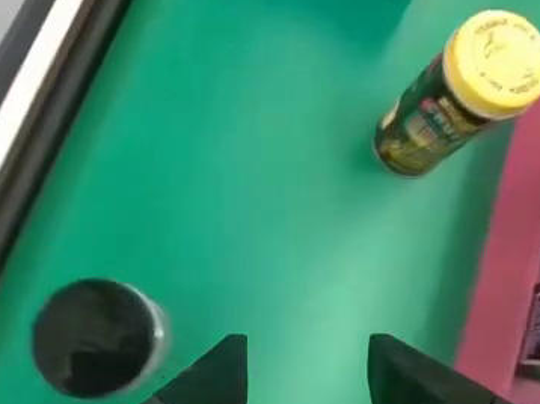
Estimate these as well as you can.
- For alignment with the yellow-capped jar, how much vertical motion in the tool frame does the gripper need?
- Up: 60 mm
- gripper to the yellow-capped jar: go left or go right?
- Right
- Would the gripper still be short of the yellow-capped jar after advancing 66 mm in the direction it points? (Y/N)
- Y
